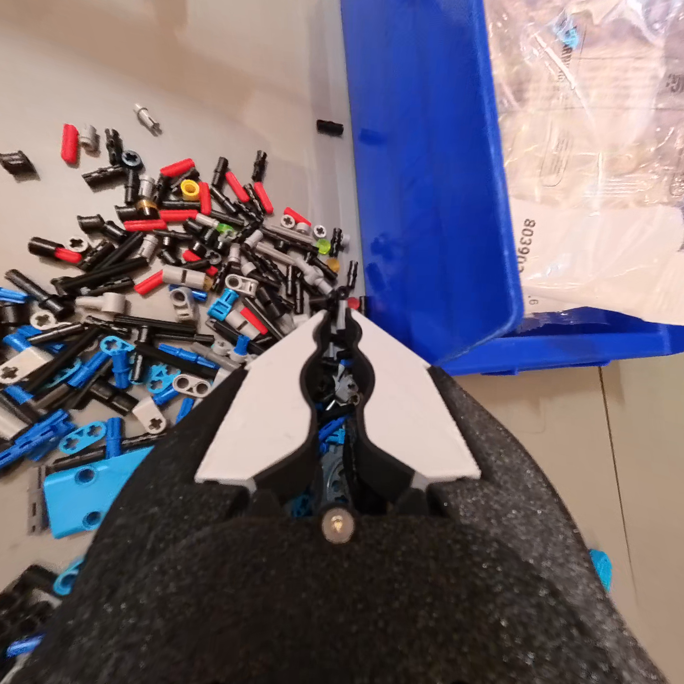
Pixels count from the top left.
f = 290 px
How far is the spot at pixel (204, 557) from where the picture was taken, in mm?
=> Approx. 47 mm.
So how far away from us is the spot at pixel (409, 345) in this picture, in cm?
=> Approx. 12.7 cm.
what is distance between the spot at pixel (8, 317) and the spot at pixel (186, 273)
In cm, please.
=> Approx. 6.2 cm.
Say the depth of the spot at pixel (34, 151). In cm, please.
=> Approx. 12.1 cm.
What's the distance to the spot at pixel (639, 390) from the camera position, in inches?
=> Approx. 10.4 in.
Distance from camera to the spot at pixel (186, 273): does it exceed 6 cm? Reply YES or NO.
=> YES.
